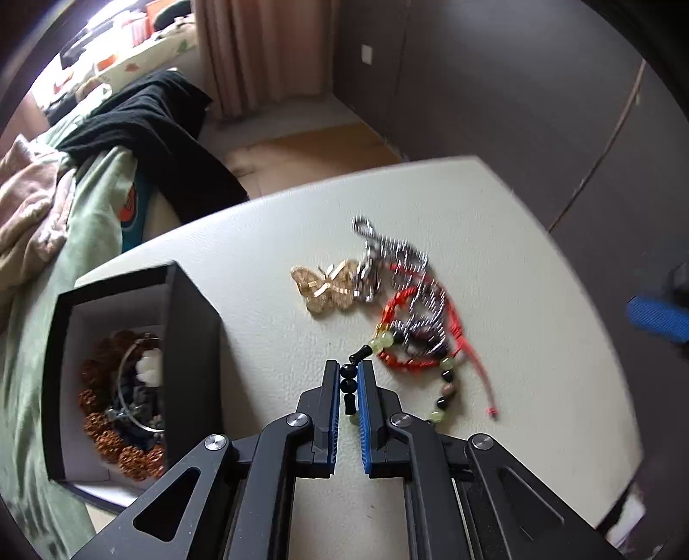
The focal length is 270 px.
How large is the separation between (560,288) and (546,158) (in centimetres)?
44.7

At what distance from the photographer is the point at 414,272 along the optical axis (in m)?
0.16

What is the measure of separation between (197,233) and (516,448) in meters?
0.26

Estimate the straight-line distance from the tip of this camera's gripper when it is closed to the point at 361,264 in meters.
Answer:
0.06

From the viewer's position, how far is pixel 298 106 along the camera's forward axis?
115.6cm

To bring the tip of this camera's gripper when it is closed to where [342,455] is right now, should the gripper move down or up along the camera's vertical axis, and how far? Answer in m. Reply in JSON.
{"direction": "down", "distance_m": 0.044}

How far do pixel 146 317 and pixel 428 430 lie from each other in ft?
0.52

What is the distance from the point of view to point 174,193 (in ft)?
1.68

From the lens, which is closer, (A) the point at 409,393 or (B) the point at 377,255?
(A) the point at 409,393

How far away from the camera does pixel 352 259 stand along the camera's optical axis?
6.67 inches

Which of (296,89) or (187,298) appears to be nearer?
(187,298)

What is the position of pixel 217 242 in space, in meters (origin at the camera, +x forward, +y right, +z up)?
(0.174, -0.094, 0.041)

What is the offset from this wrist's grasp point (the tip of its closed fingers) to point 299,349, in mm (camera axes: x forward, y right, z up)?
(12, -26, 7)

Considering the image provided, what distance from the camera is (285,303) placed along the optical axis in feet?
0.51

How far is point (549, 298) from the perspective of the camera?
0.516 feet

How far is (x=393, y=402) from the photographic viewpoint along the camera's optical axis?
3.72 inches

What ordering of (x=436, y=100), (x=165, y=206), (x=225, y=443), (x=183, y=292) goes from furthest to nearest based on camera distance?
(x=436, y=100)
(x=165, y=206)
(x=183, y=292)
(x=225, y=443)

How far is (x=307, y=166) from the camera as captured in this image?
34.90 inches

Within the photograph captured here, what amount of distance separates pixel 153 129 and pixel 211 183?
262mm

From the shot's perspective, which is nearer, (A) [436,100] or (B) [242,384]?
(B) [242,384]

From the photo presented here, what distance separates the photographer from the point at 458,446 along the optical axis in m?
0.07

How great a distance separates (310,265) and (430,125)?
80.1 centimetres

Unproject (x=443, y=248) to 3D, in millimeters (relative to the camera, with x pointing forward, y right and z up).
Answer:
(175, 68, 36)

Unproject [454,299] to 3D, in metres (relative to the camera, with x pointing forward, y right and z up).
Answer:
(0.158, 0.068, 0.000)

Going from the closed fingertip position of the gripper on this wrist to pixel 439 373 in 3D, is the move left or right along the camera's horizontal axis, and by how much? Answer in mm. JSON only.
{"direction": "right", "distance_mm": 52}

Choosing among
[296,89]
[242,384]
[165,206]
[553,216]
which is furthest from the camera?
[296,89]

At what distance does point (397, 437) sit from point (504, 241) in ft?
0.57
